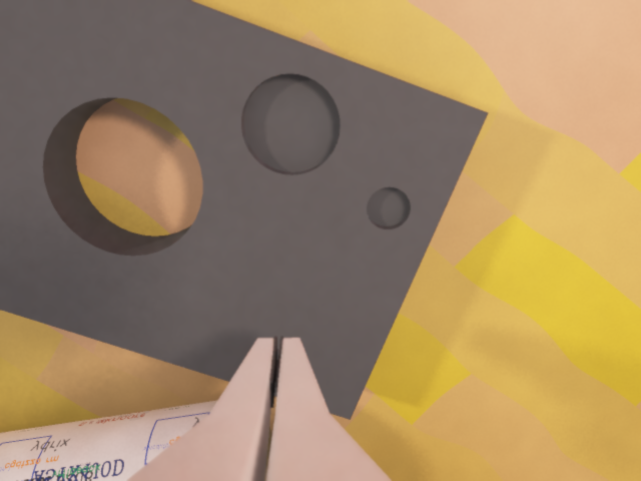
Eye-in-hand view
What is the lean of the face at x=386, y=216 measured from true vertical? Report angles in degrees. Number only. 90
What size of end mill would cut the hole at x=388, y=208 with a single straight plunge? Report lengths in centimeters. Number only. 1.4
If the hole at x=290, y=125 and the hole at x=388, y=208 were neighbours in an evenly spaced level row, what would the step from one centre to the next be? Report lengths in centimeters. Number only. 4.1
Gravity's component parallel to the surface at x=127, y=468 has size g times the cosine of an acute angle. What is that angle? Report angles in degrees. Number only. 36
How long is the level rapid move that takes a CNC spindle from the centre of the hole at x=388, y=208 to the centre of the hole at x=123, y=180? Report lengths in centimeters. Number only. 8.7
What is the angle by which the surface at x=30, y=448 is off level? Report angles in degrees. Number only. 81
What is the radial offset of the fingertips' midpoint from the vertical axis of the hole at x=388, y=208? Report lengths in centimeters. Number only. 4.8
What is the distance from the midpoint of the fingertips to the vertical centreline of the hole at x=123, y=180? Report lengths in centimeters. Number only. 6.8
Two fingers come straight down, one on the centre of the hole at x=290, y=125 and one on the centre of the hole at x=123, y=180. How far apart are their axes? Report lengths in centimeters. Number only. 5.8
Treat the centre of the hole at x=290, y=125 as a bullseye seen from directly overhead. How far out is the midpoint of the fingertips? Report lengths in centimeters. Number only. 6.1
